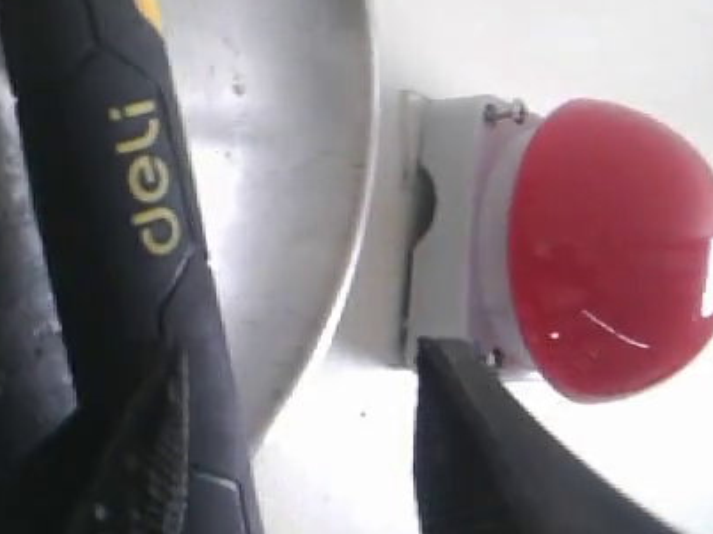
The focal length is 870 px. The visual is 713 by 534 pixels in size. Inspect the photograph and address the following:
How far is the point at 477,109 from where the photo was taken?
0.838ft

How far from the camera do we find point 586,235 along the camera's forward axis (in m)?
0.23

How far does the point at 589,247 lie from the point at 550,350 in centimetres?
3.0

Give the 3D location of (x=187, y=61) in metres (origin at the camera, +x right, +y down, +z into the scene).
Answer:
(-0.038, -0.046, 0.192)

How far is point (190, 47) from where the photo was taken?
19.2cm

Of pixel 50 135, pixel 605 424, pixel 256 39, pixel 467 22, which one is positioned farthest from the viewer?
pixel 605 424

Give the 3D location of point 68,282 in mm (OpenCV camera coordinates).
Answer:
(-47, 3, 142)

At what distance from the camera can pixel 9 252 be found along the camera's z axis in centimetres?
16.7

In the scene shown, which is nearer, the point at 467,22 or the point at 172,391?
the point at 172,391

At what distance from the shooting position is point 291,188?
0.21 metres

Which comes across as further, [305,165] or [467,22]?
[467,22]

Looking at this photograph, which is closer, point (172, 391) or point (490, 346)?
point (172, 391)

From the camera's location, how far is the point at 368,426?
10.09 inches

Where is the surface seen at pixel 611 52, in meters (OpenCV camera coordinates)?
(0.106, -0.090, 0.367)

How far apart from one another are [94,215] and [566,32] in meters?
0.25

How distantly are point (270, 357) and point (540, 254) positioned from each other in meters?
0.08

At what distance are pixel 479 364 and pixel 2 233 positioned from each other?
0.331ft

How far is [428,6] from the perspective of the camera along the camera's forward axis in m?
0.27

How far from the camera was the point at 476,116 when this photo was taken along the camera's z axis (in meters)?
0.26

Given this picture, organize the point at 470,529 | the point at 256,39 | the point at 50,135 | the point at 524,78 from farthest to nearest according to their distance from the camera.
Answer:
the point at 524,78 → the point at 256,39 → the point at 50,135 → the point at 470,529

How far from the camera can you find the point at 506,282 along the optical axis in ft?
0.79

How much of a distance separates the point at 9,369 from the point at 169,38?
7.7 cm

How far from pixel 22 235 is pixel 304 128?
0.248 feet
